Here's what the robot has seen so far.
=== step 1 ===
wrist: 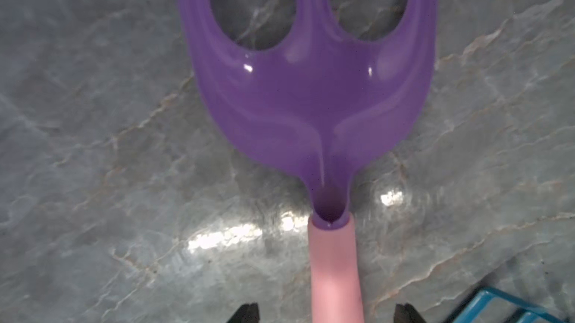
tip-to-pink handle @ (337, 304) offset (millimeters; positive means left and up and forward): -5, 5, 4
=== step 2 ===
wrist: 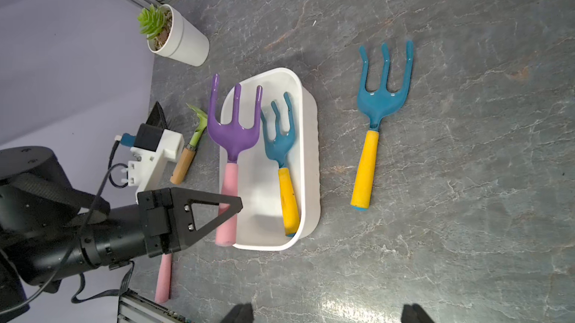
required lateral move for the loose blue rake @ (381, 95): right
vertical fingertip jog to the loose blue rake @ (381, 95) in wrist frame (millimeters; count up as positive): 28
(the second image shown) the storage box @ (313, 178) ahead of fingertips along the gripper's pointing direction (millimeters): 257
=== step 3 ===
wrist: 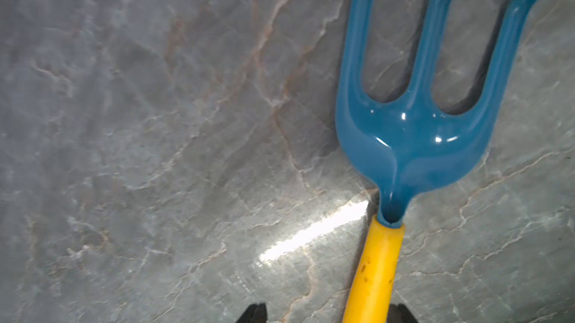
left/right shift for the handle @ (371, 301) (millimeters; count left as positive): -24
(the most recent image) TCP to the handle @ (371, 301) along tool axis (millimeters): 28
